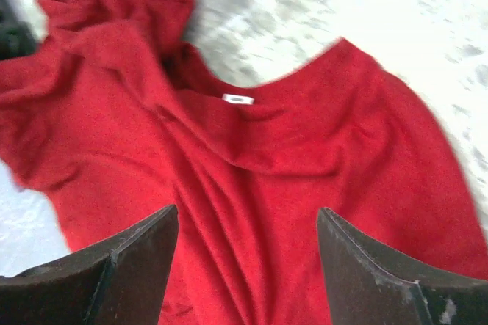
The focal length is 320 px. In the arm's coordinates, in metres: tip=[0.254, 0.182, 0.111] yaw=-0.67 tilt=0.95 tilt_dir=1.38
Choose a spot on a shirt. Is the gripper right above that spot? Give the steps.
Shirt: at (101, 114)
Going straight down, the gripper lands at: (321, 193)
Offset right in the image ≈ -0.267 m
Offset up in the image ≈ 0.074 m
Image right, in the arm's axes = (cos(yaw), sin(yaw)) = (cos(-0.67), sin(-0.67)) = (0.784, -0.621)
Image up, in the arm's axes = (-sin(yaw), cos(yaw)) = (0.621, 0.784)
Move = offset right * image right + offset up * image up = -0.267 * (0.784, -0.621) + 0.074 * (0.621, 0.784) = (-0.163, 0.224) m
Target = tip + move = (0.254, 0.182) + (-0.163, 0.224) = (0.091, 0.406) m
Length of the move = sqrt((-0.163)^2 + 0.224^2) = 0.277 m
Lined up (within 0.02 m)? 0.277 >= 0.02, so no
